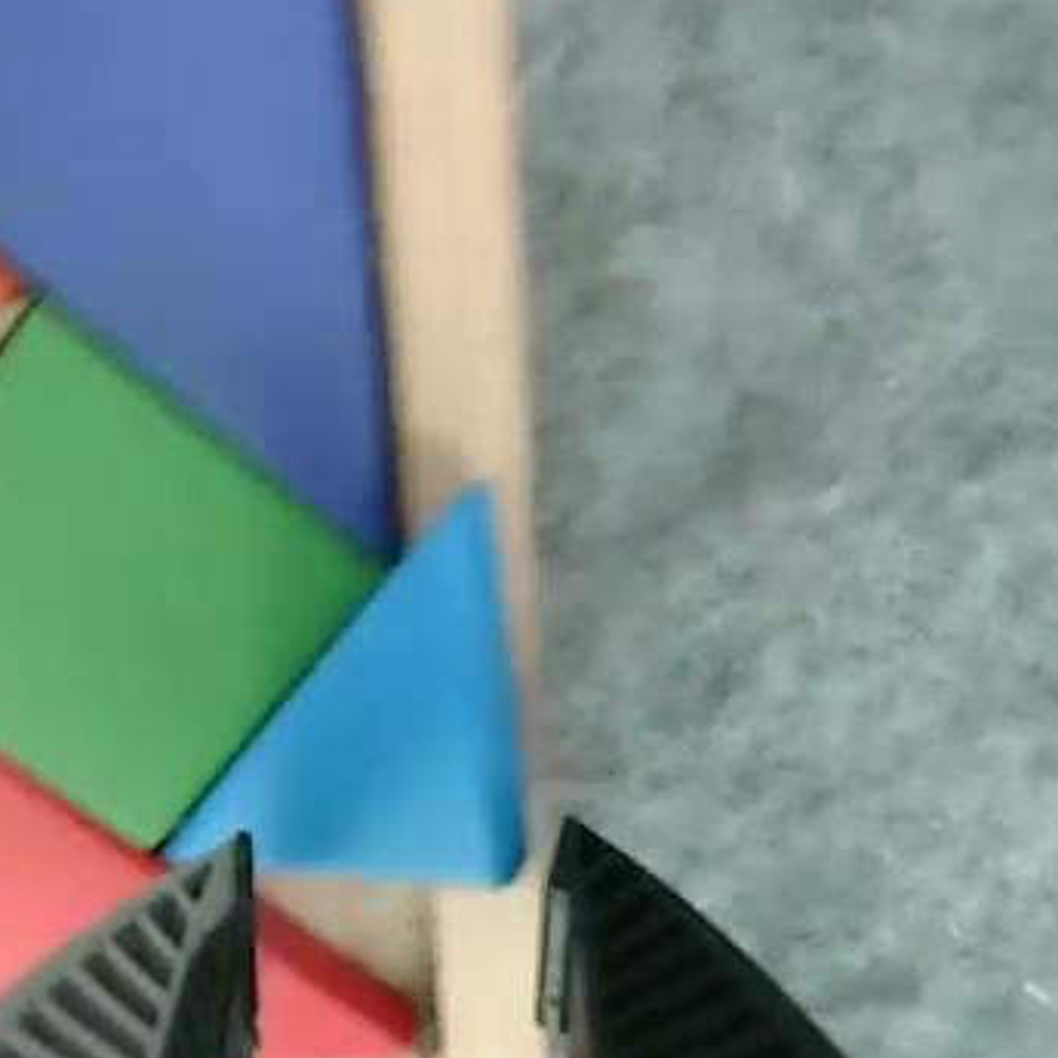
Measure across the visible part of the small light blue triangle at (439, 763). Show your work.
Real size: about 2.5 cm
Edges: (317, 664), (524, 833)
Size in the image = sqrt((524 - 317)^2 + (833 - 664)^2) = 267 px
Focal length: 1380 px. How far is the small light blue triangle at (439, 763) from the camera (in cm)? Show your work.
Depth = focal length * real size / size in the image = 1380 * 2.5 / 267 = 12.9 cm
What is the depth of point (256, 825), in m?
0.134
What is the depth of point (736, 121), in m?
0.112
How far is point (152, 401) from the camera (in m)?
0.118
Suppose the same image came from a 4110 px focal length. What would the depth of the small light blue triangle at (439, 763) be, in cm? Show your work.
Depth = focal length * real size / size in the image = 4110 * 2.5 / 267 = 38.5 cm
